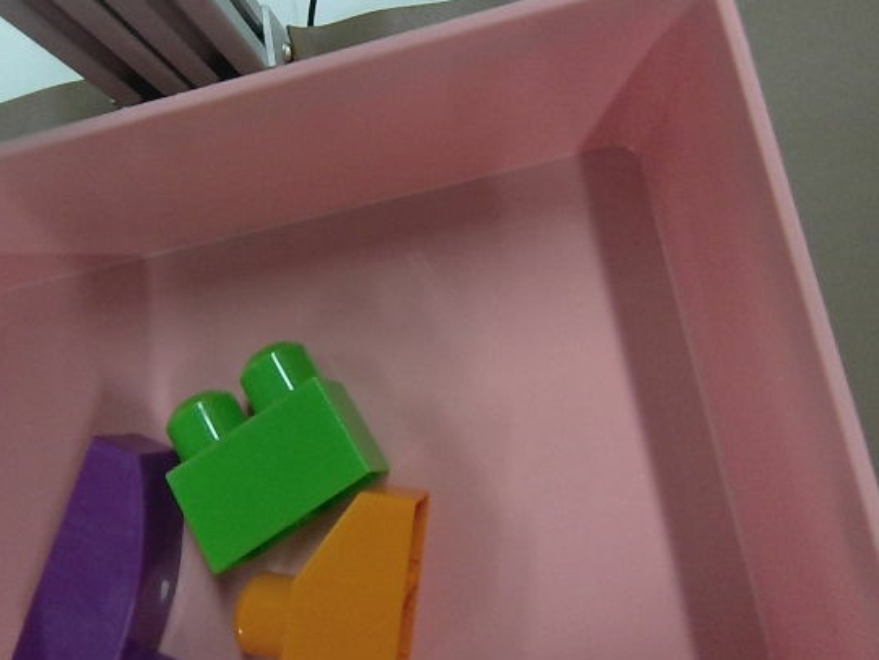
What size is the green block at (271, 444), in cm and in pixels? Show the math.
Actual size ~ 6.8 cm
Endpoints: (179, 503), (349, 395)
Apparent size = sqrt((349 - 179)**2 + (503 - 395)**2) = 201 px
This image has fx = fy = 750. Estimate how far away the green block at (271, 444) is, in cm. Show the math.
Depth = focal length * actual size / apparent size = 750 * 6.8 / 201 = 25.4 cm
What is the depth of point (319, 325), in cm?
29.4
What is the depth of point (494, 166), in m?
0.287
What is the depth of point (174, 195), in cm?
26.1
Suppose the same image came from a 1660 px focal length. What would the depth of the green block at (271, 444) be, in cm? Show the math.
Depth = focal length * actual size / apparent size = 1660 * 6.8 / 201 = 56.2 cm
